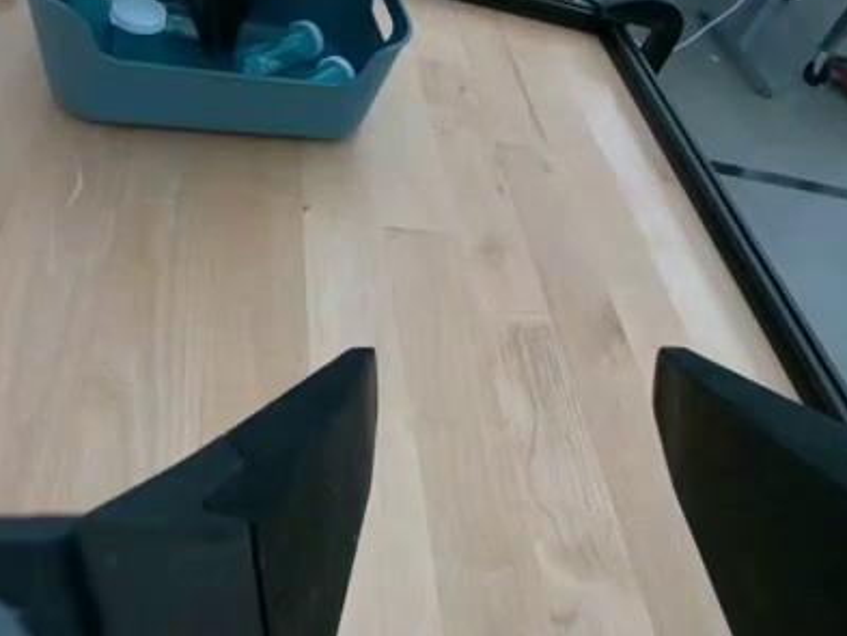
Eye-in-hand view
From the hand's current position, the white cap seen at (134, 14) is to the left.
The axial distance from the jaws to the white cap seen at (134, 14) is 0.289 m.
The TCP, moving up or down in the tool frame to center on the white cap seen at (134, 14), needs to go 0.046 m up.
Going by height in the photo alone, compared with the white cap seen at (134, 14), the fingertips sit lower.
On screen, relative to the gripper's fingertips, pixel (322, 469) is lower.
